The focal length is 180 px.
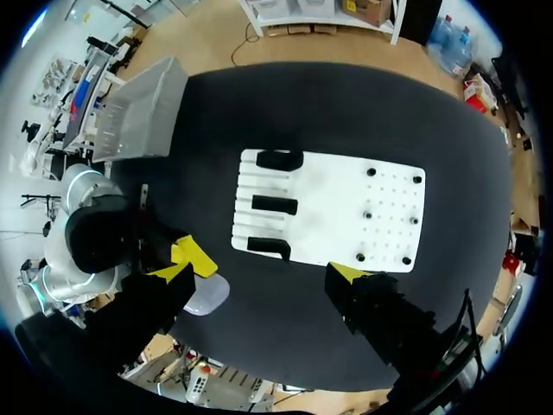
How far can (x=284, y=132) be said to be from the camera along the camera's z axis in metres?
0.272

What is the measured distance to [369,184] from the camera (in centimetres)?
22.7

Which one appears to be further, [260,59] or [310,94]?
[260,59]

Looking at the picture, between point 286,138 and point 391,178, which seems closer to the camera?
point 391,178

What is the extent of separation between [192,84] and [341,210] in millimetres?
410

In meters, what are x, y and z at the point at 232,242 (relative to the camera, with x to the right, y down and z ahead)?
(-0.053, 0.066, 0.289)

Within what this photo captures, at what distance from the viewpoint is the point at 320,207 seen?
0.248m

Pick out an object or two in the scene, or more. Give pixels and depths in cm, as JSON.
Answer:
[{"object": "dark table", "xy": [346, 104], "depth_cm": 24.0}, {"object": "white board", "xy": [332, 208], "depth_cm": 24.4}, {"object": "closed lavender earbud case", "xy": [207, 296], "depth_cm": 11.7}, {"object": "grey box", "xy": [137, 109], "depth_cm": 40.5}]

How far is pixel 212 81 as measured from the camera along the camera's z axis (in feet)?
1.048

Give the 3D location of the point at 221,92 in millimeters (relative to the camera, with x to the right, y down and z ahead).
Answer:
(-88, -218, 310)

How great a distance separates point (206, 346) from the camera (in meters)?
0.316

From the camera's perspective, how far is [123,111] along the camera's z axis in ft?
1.367

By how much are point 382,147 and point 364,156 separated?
3.5 centimetres

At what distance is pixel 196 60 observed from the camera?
130.5 centimetres

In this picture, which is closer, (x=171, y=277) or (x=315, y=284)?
(x=171, y=277)

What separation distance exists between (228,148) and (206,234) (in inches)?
6.15

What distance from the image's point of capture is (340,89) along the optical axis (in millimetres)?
242

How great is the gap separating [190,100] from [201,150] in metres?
0.135
